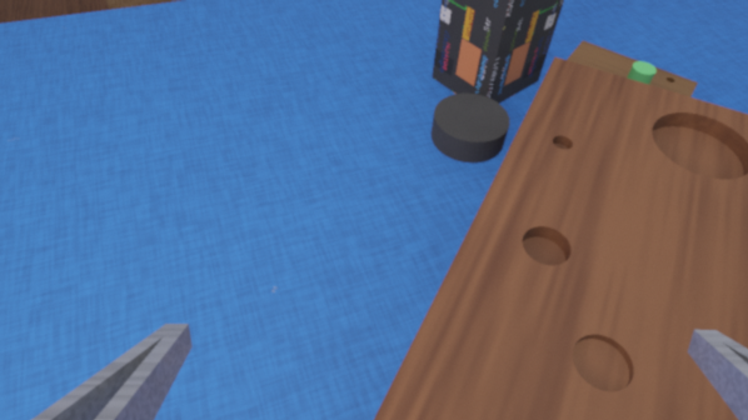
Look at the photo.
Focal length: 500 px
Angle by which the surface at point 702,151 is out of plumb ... 90°
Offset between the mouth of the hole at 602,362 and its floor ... 0.003m
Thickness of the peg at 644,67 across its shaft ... 0.014m
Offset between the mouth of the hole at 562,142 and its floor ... 0.005m
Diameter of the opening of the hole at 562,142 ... 0.009m
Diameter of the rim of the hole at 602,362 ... 0.018m
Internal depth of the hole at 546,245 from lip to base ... 0.006m
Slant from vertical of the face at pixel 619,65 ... 90°
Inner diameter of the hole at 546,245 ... 0.017m
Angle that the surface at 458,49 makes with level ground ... 90°
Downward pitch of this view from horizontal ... 49°
